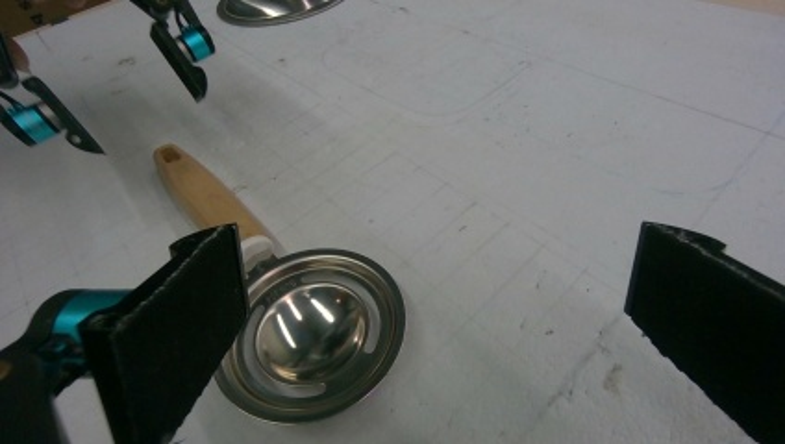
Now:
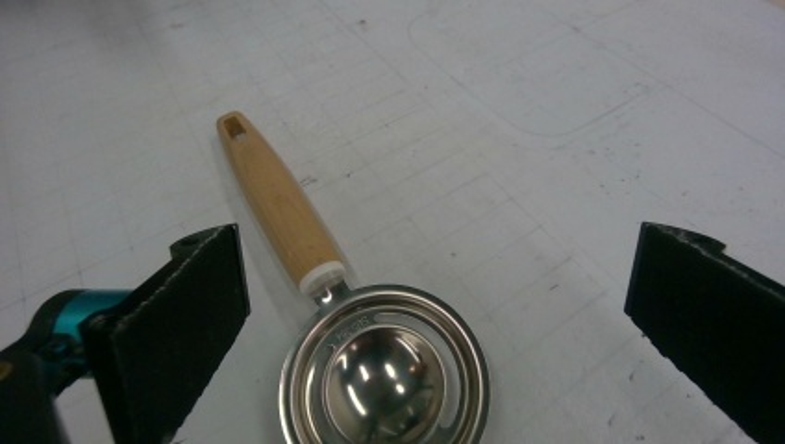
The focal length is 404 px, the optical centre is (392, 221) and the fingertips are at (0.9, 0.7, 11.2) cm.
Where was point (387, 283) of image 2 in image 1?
[312, 249]
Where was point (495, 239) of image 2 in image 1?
[407, 202]
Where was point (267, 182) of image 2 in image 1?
[201, 188]
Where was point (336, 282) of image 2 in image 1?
[265, 256]
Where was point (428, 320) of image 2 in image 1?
[350, 274]
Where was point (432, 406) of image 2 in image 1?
[356, 335]
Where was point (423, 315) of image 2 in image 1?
[345, 270]
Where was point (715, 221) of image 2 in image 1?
[597, 151]
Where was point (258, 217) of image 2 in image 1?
[196, 222]
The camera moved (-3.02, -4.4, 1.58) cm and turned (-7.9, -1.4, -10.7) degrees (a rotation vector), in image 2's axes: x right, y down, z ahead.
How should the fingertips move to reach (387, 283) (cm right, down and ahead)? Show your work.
In image 1: (312, 249)
Lens distortion: small
Corrected for the turn = (312, 249) rotated by (7.9, 1.4, 10.7) degrees = (323, 179)
Shift in y = 179 − 283 = -104 px
Pixels from centre = 179 − 221 = -42 px
Depth = (focal length × move down − pixels from centre × move ahead) / shift = (404 × (-4.4) − (-42) × 1.58) / (-104) = (-1777.6 − (-66.36)) / (-104) = -1711.24 / (-104) = 16.5 cm
Right of the camera = (x − centre x) × depth / focal length = (387 − 392) × 16.5 / 404 = -0.2 cm
Down from the camera = (y − centre y) × depth / focal length = (283 − 221) × 16.5 / 404 = 2.5 cm
From the fingertips = (right, down, depth) − fingertips = (-0.2, 2.5, 16.5) − (0.9, 0.7, 11.2) = (-1.1, 1.8, 5.3) cm
Between the fingers? no
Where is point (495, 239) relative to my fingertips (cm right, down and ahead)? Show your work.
In image 1: (407, 202)
Lens distortion: small
Corrected for the turn = (407, 202) rotated by (7.9, 1.4, 10.7) degrees = (426, 150)
Shift in y = 150 − 239 = -89 px
Pixels from centre = 150 − 221 = -71 px
Depth = (focal length × move down − pixels from centre × move ahead) / shift = (404 × (-4.4) − (-71) × 1.58) / (-89) = (-1777.6 − (-112.18)) / (-89) = -1665.42 / (-89) = 18.7 cm
Right of the camera = (x − centre x) × depth / focal length = (495 − 392) × 18.7 / 404 = 4.8 cm
Down from the camera = (y − centre y) × depth / focal length = (239 − 221) × 18.7 / 404 = 0.8 cm
From the fingertips = (right, down, depth) − fingertips = (4.8, 0.8, 18.7) − (0.9, 0.7, 11.2) = (3.9, 0.1, 7.5) cm
Between the fingers? no
